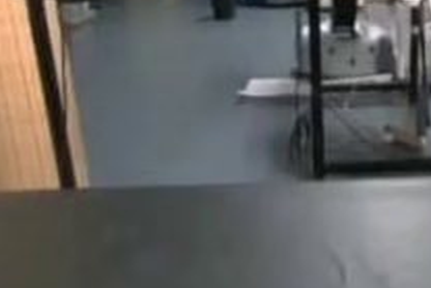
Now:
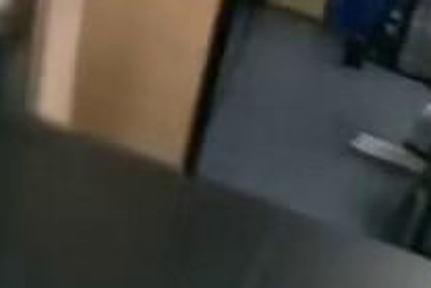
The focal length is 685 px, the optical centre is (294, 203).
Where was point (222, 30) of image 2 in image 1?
[41, 44]
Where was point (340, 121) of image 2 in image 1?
[224, 74]
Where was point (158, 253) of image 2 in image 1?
out of view
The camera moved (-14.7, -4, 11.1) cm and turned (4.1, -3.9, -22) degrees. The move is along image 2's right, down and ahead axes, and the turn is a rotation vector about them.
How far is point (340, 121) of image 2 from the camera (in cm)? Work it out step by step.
Match in image 1: (224, 74)
Lens distortion: small
With the camera's turn undone = (224, 74) rotated by (-4.1, 3.9, 22) degrees = (314, 116)
Parallax in x = 314 - 340 = -26 px
Pixels from centre = 314 - 294 = 20 px
Depth = (focal length × move right - pixels from centre × move ahead) / parallax = (685 × (-14.7) - 20 × 11.1) / (-26) = (-10069.5 - 222) / (-26) = -10291.5 / (-26) = 395.8 cm
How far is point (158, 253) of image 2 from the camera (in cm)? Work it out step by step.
Match in image 1: out of view, so can't triangulate
Depth by eye ≈ 41.6 cm
